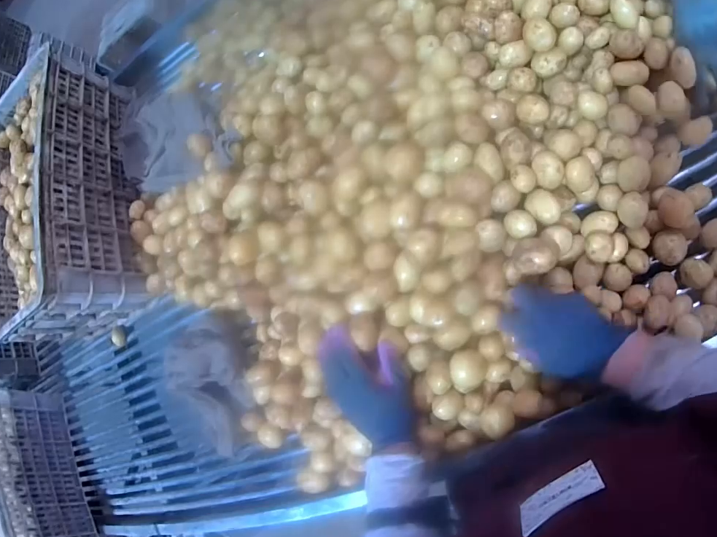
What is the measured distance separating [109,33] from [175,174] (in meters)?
1.273

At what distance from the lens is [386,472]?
47.3cm

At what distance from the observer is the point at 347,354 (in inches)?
21.47

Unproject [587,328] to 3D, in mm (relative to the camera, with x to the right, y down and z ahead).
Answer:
(229, 66, 411)

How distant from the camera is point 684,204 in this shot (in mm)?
409

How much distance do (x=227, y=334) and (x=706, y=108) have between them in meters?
0.790

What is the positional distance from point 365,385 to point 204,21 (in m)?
0.753

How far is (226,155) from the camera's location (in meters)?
0.662

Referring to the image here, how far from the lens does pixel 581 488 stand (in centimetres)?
24.7

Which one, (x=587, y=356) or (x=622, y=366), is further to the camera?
(x=587, y=356)

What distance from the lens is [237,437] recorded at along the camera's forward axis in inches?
27.06

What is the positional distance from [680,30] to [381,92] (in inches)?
16.64

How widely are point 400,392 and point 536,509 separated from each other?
28.6cm

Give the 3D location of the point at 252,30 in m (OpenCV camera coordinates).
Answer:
(-0.212, -0.423, 0.724)

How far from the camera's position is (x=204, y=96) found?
712mm

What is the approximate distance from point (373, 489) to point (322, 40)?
63.8cm

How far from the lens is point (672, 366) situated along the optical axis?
0.319m

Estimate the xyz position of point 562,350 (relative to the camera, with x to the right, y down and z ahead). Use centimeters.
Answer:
(20.9, 9.1, 43.0)

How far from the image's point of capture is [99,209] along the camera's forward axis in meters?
0.723
